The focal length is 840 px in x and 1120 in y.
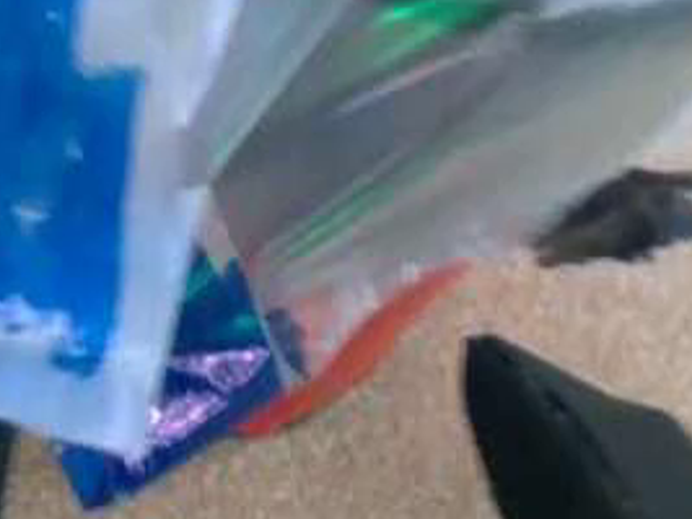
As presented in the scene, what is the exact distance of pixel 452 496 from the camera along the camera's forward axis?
409 millimetres

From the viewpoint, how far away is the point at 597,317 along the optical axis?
0.469m

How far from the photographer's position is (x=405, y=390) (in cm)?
42.1

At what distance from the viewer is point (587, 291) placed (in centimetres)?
47.4

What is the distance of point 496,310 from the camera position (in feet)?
1.480

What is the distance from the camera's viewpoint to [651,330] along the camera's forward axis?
0.477 meters

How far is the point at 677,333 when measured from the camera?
1.579ft

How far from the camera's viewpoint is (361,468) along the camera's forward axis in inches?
15.71
